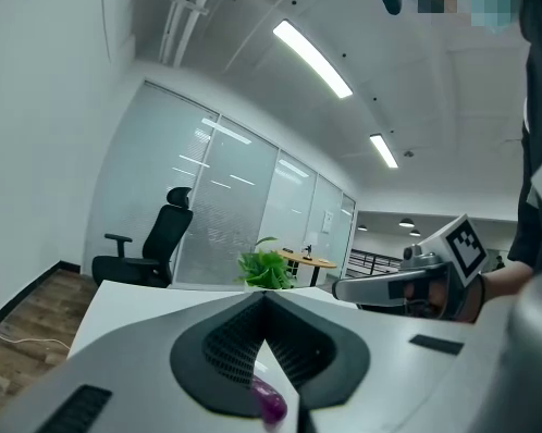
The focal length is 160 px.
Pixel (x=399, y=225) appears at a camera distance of 400 centimeters.
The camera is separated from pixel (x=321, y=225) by 347 centimeters.
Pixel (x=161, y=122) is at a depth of 156 centimeters.
